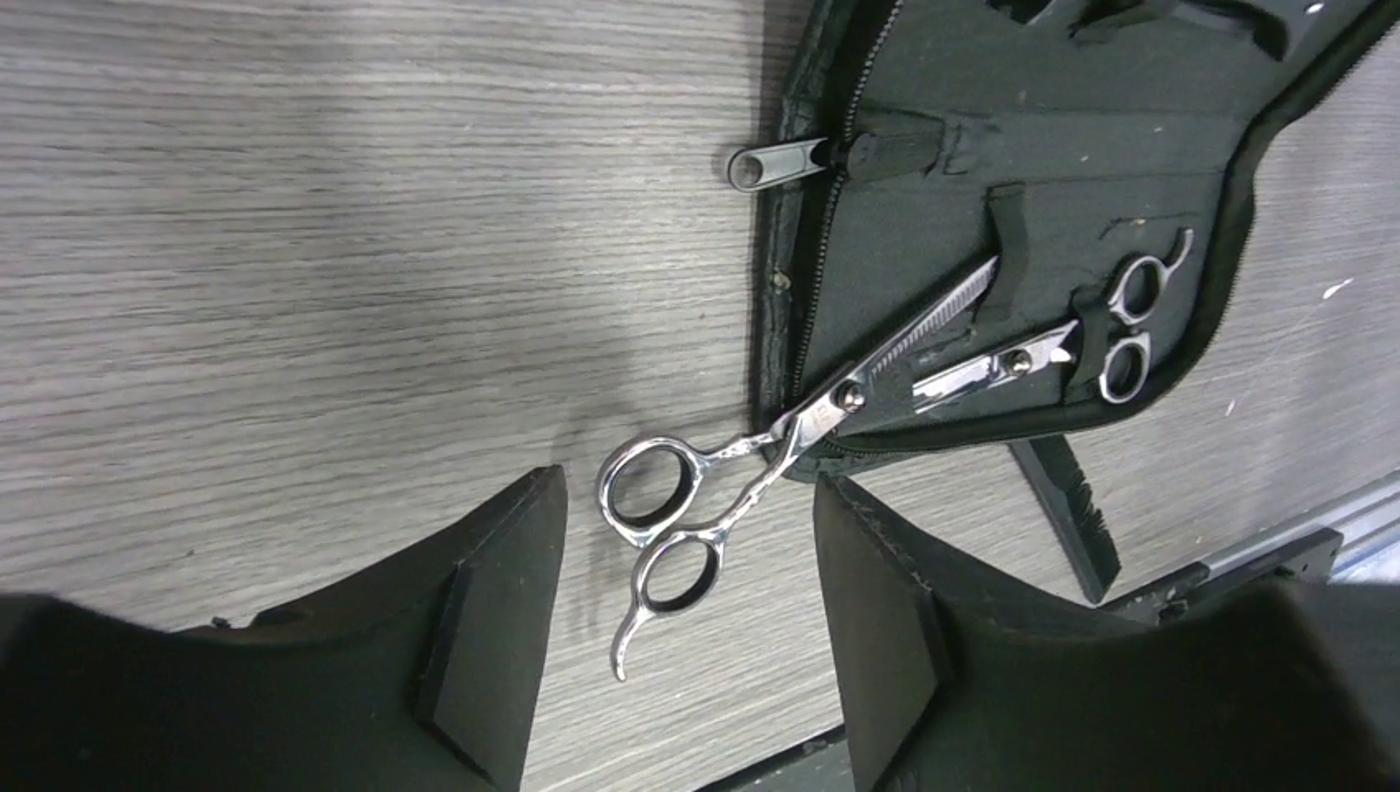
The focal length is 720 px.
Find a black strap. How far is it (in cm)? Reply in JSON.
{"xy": [1007, 193], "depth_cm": 21.7}
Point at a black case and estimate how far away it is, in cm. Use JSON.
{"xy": [1062, 124], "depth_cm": 21.3}
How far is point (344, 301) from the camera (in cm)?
14.1
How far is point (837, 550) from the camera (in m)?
0.116
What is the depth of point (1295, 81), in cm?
25.1
